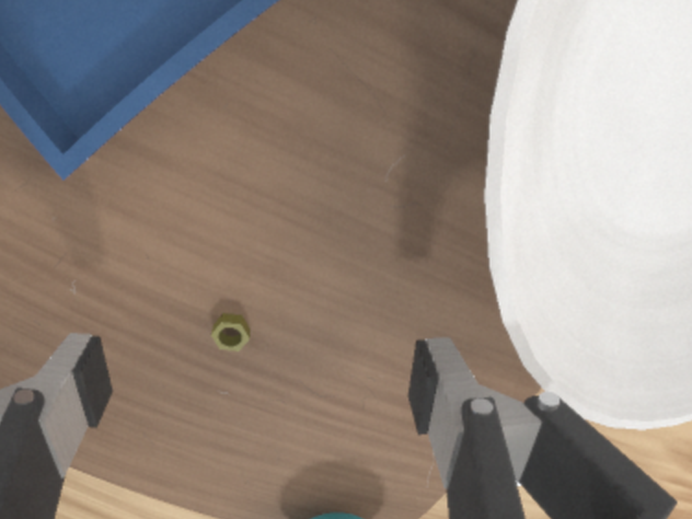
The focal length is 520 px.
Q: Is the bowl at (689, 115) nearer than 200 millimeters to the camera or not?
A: Yep.
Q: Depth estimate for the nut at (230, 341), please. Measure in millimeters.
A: It's 149 millimeters away.
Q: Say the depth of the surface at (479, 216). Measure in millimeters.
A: The surface at (479, 216) sits about 142 millimeters away.
